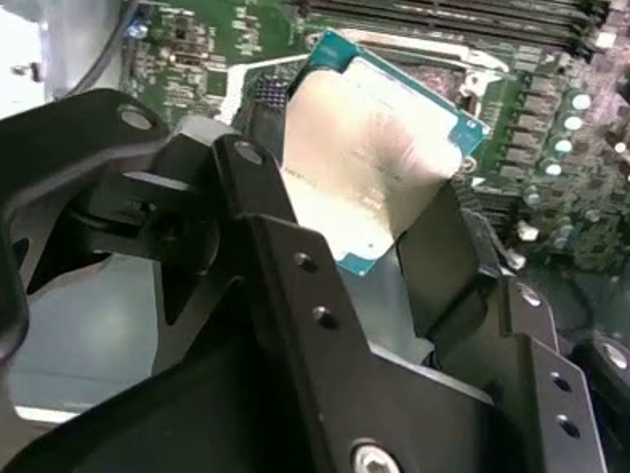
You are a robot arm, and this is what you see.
Depth-wise, point (x=470, y=342) or the cpu at (x=367, y=154): which comes first? That's point (x=470, y=342).
Is point (x=395, y=121) farther from the camera than point (x=568, y=217), or is it the other way around? It's point (x=568, y=217).
I'm trying to figure out if point (x=164, y=103) or point (x=454, y=132) is closer to the camera. Which? Going with point (x=454, y=132).
Please report the distance between the lens and point (x=228, y=198). No need to be exact. The camera is 10 centimeters from point (x=228, y=198).
Estimate how far from the lens point (x=621, y=199) is. No need to be exact. I'd estimate 36 centimeters.
